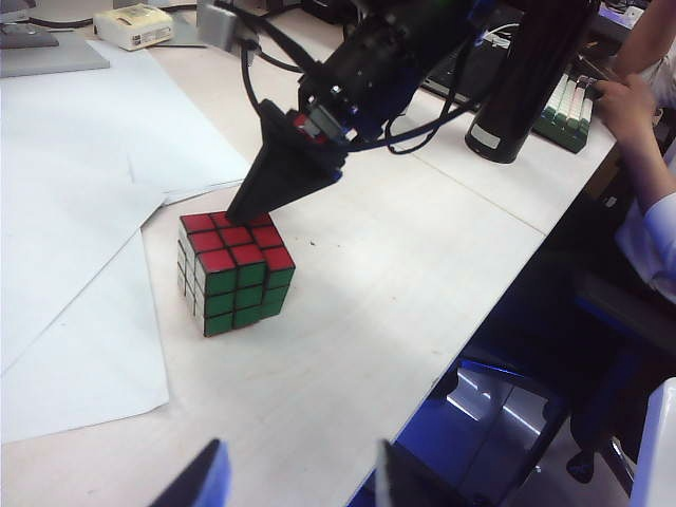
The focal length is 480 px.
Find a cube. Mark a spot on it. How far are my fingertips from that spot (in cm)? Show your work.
Where the fingertips would meet: at (300, 447), depth ~ 9.5 cm
Cube: at (236, 266), depth ~ 28.5 cm
Forward = object depth - fingertip depth = 28.5 - 9.5 = 19.0 cm
Right of the fingertips ~ -5.7 cm
Down from the fingertips ~ -3.1 cm
Total distance = sqrt(forward**2 + right**2 + down**2) = sqrt(19.0**2 + (-5.7)**2 + (-3.1)**2) = 20.1 cm
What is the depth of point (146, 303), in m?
0.322
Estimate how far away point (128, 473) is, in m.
0.245
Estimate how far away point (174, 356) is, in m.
0.299
